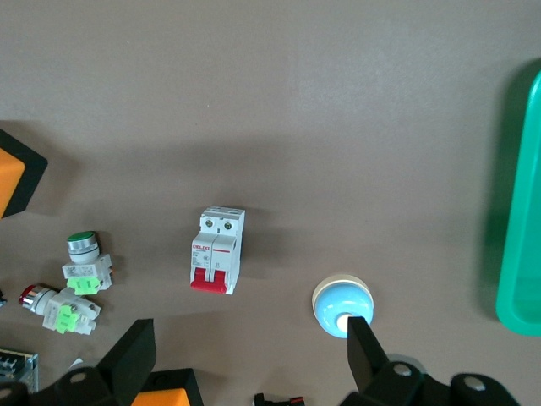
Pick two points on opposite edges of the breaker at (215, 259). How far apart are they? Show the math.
Physical span ≈ 8.0 cm
Opposite edges: (212, 292), (220, 207)
Span in pixels = √((220 - 212)² + (292 - 207)²) = 85 px
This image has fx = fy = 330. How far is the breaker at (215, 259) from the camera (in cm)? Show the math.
Distance from the camera = focal length × physical span / span in pixels = 330 × 8.0 / 85 = 31.1 cm
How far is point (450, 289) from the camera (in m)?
0.346
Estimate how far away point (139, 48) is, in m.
0.308
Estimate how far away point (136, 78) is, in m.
0.315
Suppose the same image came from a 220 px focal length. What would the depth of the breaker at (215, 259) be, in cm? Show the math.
Distance from the camera = focal length × physical span / span in pixels = 220 × 8.0 / 85 = 20.7 cm
